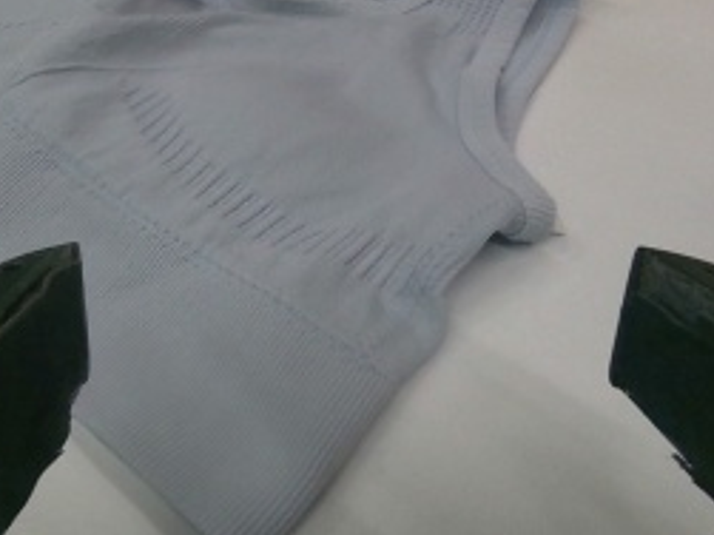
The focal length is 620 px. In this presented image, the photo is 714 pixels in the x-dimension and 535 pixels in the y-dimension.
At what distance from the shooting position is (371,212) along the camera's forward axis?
19.7 centimetres

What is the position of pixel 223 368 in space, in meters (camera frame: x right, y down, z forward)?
(-0.035, 0.026, 0.159)

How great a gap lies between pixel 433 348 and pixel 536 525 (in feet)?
0.159

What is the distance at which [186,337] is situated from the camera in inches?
6.44

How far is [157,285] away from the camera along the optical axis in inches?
6.80

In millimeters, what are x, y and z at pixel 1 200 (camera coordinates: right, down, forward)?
(-118, -22, 191)

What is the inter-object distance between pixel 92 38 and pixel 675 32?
276 mm

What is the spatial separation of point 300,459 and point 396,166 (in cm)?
10.7

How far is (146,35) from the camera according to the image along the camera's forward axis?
0.230 meters

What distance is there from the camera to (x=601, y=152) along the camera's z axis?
0.247 meters

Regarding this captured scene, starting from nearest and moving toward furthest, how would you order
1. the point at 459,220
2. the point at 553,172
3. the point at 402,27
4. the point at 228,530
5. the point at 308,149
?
the point at 228,530, the point at 459,220, the point at 308,149, the point at 553,172, the point at 402,27

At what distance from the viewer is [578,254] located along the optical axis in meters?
0.207

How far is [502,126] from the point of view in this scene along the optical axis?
245 millimetres

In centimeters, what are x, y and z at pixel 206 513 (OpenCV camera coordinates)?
(-3.4, 5.5, 13.8)

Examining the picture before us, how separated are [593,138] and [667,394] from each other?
18.5 centimetres

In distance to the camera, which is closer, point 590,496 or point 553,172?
point 590,496

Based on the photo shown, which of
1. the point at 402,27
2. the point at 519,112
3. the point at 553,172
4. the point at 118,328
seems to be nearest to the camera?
the point at 118,328

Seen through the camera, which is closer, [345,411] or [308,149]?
[345,411]

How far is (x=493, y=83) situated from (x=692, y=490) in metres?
0.163

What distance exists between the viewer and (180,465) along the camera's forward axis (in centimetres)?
14.4

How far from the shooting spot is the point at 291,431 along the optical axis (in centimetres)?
15.0

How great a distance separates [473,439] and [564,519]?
1.02 inches
